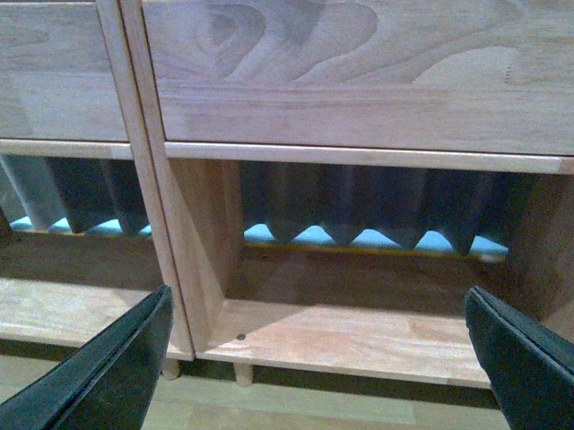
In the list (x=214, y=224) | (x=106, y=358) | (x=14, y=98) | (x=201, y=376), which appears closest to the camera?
(x=106, y=358)

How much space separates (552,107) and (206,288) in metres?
0.494

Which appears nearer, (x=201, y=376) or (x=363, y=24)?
(x=363, y=24)

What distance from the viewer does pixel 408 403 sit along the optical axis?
646 mm

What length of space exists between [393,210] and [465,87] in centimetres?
50.2

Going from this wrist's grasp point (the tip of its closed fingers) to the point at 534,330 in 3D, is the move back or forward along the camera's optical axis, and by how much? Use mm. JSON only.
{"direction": "back", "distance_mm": 21}

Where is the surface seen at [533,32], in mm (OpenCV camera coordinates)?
(198, -150, 284)

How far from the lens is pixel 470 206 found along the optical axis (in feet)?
2.451

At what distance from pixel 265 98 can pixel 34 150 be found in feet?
0.932

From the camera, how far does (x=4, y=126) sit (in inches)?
15.75

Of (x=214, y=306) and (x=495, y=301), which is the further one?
(x=214, y=306)

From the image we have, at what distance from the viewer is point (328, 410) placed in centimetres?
63.7

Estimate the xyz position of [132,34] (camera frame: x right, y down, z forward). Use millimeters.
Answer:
(-141, -169, 324)

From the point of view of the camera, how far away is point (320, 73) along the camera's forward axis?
0.317 meters

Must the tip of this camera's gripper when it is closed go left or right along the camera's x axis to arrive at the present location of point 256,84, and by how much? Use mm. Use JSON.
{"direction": "left", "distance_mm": 36}

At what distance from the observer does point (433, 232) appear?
83.8 cm

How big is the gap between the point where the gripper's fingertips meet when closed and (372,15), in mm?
273

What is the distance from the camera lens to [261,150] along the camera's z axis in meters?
0.363

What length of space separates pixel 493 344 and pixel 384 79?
27.5 centimetres

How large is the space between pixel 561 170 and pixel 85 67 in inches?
18.83

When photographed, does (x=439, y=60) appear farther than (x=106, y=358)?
Yes

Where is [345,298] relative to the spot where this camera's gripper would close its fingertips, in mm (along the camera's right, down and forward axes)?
(109, 136, 610)

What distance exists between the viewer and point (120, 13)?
313 millimetres

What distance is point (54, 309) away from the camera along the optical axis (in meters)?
0.675

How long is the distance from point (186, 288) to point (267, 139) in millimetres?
260

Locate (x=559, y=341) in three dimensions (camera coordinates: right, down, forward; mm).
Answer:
(59, 26, 76)

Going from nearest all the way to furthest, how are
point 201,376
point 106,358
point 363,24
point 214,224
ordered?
point 106,358 < point 363,24 < point 214,224 < point 201,376
